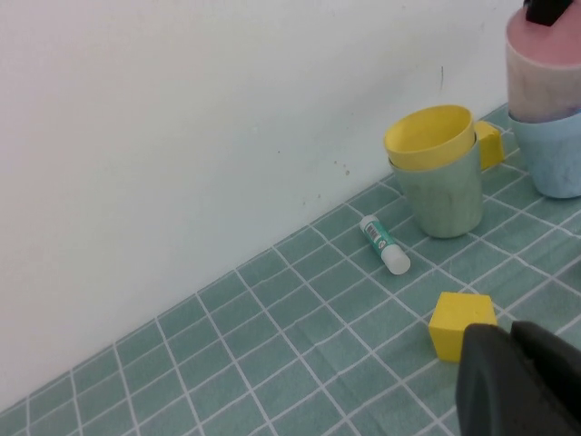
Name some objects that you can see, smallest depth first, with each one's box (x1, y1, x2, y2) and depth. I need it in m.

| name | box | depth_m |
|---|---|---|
| yellow cube | [428, 292, 497, 362] | 0.403 |
| light blue cup | [510, 114, 581, 198] | 0.485 |
| green cup | [390, 141, 483, 238] | 0.499 |
| white and teal tube | [359, 215, 410, 275] | 0.515 |
| yellow cup | [384, 105, 502, 171] | 0.527 |
| yellow cube | [475, 122, 505, 171] | 0.572 |

